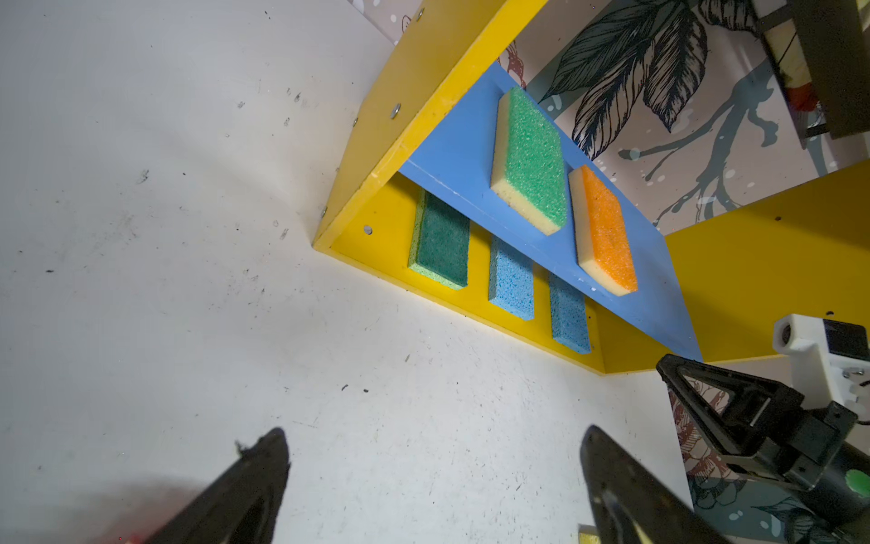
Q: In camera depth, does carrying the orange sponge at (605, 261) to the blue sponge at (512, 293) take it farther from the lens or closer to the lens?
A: Farther.
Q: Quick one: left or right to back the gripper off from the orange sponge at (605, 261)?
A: Left.
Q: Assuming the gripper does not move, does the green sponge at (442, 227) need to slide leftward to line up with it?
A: Yes.
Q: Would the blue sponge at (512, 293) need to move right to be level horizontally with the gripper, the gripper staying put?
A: No.
